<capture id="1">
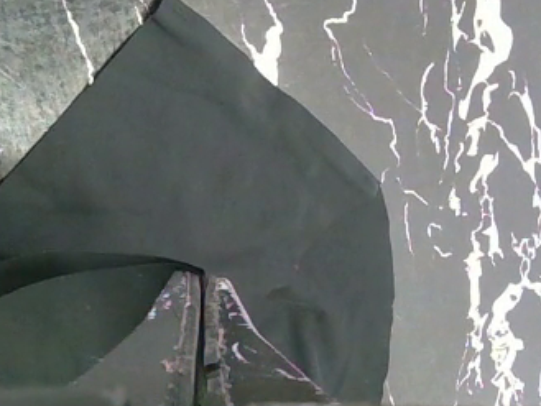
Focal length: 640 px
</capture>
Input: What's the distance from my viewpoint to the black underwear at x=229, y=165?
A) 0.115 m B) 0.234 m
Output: B
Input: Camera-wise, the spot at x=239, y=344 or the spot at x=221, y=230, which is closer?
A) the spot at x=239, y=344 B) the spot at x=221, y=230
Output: A
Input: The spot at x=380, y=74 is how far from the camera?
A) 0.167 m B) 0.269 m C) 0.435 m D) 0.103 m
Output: B
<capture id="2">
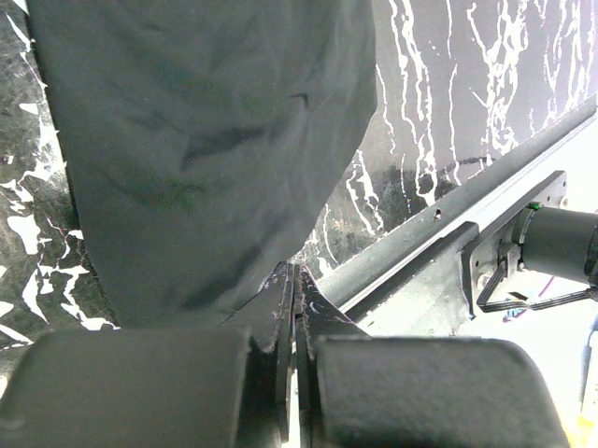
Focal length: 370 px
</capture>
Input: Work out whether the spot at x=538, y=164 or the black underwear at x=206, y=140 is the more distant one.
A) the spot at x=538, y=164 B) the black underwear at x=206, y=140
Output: A
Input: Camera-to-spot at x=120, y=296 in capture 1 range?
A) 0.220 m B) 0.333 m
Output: A
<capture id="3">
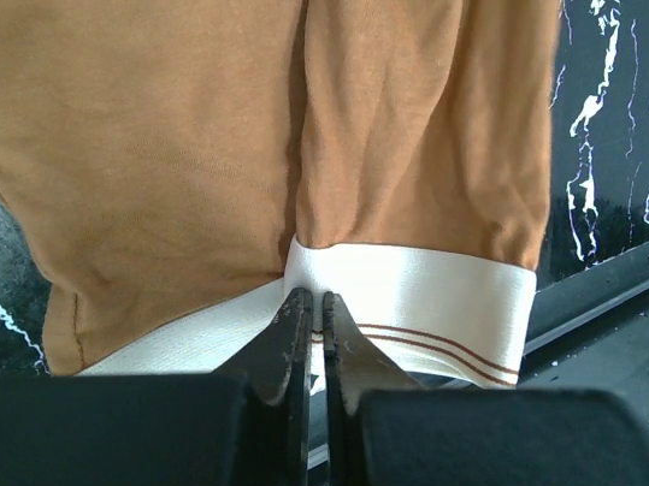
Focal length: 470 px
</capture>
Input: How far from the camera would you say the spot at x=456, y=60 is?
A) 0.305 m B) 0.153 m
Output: B
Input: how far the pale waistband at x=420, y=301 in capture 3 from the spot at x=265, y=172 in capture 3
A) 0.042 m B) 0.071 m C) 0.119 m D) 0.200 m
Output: B
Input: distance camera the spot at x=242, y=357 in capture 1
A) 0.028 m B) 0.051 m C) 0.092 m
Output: C
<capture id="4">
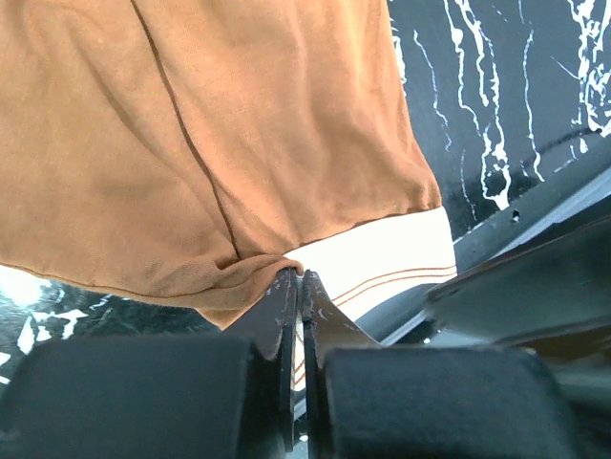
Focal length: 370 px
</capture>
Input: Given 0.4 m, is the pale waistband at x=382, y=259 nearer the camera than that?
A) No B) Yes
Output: B
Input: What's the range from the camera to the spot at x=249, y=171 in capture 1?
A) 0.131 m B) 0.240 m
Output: B
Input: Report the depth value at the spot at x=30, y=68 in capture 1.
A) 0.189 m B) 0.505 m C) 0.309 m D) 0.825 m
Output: A
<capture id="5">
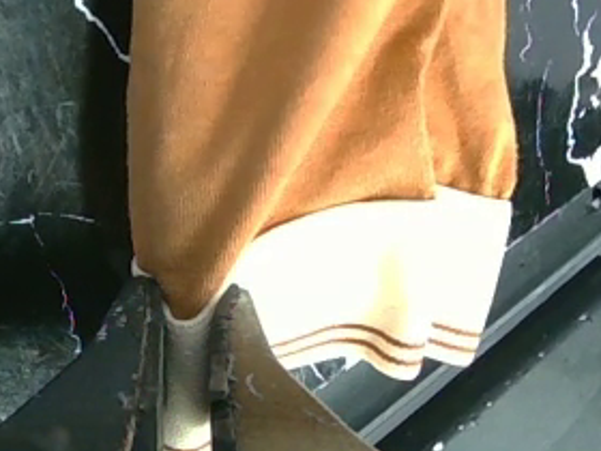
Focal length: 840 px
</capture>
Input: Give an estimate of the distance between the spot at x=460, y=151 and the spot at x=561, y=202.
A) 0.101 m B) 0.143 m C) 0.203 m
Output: A
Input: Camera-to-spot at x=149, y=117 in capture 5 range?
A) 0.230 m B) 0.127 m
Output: B
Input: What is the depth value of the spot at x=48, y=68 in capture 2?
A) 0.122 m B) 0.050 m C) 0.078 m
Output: A
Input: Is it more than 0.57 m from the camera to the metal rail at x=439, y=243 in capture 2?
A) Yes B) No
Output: B
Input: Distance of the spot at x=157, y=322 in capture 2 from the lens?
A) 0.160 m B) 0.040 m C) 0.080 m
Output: A
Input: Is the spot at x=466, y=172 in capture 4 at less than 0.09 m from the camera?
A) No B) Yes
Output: A
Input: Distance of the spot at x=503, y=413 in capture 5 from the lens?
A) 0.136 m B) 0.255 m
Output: B
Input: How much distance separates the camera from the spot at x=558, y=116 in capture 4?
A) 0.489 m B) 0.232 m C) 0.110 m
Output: B
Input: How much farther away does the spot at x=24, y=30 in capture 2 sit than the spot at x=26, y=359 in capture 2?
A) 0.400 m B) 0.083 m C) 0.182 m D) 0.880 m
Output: B
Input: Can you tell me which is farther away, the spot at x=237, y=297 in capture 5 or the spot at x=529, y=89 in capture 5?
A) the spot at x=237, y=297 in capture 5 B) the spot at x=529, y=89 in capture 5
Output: B
